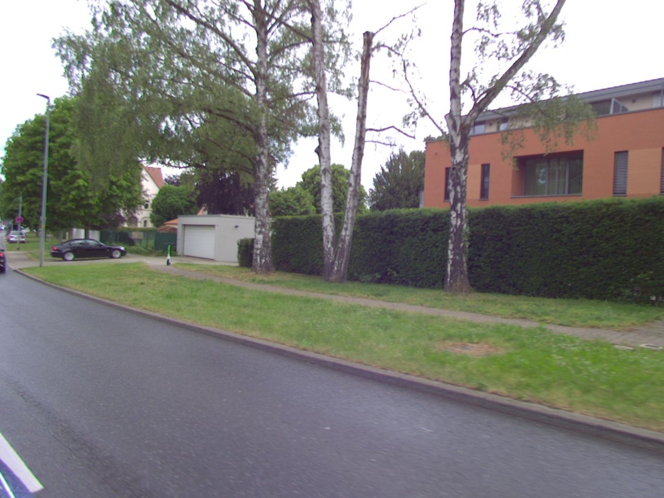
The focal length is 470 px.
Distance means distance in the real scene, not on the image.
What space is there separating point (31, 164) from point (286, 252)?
22.5 m

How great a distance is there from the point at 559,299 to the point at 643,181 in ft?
46.4

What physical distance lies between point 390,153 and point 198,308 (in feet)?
28.9

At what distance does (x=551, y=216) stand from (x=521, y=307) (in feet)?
11.9

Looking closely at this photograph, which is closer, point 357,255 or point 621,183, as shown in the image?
point 357,255

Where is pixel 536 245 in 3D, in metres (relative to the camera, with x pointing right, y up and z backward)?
(5.72, 0.09, -12.79)

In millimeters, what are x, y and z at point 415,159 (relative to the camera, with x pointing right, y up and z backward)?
(13013, 13494, -71840)

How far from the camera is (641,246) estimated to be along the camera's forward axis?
427 inches

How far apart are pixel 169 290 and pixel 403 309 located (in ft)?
22.3

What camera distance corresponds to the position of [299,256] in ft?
70.7

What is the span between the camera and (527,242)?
12987mm

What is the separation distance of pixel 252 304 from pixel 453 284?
7.24 meters

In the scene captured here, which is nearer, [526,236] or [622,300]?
[622,300]

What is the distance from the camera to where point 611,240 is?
37.4ft

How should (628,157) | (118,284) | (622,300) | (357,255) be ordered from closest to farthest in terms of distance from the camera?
(622,300) → (118,284) → (357,255) → (628,157)

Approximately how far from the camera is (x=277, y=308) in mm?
9811

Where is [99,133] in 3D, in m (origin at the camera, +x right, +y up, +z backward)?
(-9.74, 4.73, -20.62)

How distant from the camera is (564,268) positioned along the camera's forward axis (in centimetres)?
1221

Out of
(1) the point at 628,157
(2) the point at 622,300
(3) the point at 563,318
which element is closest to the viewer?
(3) the point at 563,318

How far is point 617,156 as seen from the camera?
22.9m

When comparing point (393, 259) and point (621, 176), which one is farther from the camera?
point (621, 176)

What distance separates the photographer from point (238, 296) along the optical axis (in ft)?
38.8

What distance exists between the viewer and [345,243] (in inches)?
758
